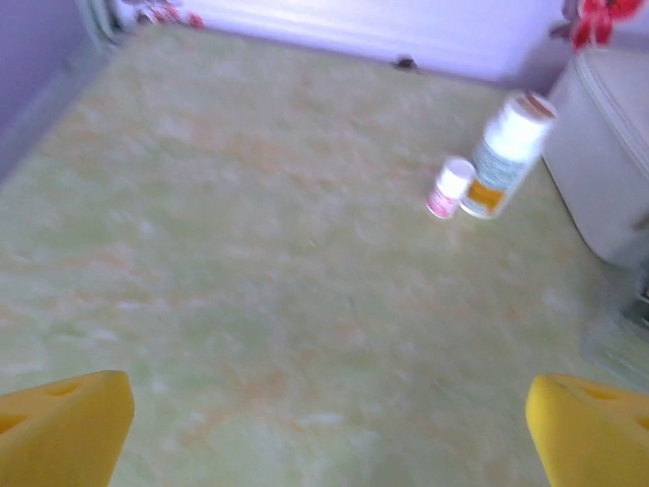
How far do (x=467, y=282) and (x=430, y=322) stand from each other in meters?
0.054

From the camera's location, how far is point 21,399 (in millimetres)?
74

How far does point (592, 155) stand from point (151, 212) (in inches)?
15.69

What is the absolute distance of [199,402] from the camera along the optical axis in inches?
10.12

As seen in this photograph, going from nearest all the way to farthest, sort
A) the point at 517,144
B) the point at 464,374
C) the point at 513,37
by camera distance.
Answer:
the point at 464,374
the point at 517,144
the point at 513,37

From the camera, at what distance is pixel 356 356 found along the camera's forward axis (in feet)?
0.941

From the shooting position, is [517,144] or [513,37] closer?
[517,144]

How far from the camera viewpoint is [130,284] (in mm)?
298

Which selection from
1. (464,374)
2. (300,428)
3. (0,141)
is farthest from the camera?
(0,141)

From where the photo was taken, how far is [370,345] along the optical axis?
293 mm

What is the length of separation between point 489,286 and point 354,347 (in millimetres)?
131

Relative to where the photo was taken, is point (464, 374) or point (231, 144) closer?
point (464, 374)

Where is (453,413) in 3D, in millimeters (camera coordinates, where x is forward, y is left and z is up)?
(271, -88, -116)

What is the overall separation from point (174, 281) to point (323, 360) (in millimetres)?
128

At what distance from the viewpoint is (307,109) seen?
443 mm

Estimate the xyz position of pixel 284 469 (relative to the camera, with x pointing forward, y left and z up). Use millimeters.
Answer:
(241, 24, -137)

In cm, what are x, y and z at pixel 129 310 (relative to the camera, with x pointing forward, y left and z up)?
(28.6, 14.1, -4.9)

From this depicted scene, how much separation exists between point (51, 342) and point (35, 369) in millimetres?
19

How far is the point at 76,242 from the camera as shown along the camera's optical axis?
1.028 feet

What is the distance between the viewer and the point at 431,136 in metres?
0.440

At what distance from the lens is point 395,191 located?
38.5 centimetres

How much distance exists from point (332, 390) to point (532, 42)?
0.479 m

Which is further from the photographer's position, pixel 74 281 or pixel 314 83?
pixel 314 83
